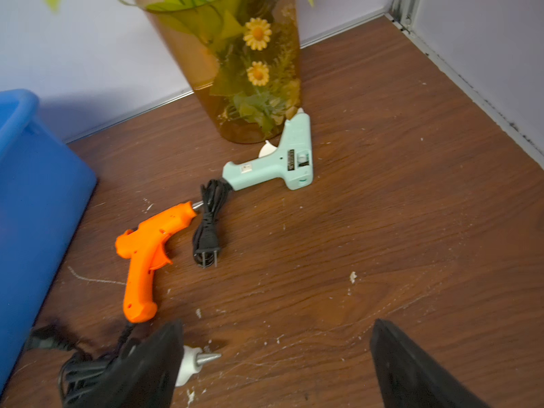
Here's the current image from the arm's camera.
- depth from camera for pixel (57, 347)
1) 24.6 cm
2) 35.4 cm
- 1) 24.6 cm
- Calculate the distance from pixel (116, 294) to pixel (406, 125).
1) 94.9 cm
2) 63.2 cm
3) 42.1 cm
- 3) 42.1 cm
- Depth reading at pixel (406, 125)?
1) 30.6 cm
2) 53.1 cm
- 1) 30.6 cm
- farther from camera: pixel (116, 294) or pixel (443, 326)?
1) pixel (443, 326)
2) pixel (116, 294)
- 2) pixel (116, 294)
